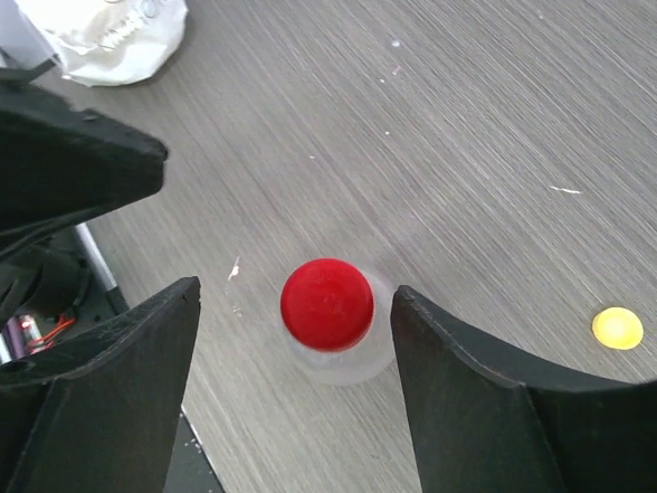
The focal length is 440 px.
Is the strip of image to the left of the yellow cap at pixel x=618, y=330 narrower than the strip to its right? no
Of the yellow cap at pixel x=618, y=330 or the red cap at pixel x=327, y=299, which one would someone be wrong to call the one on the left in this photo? the yellow cap
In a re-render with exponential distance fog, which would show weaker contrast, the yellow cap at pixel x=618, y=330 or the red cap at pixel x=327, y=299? the yellow cap
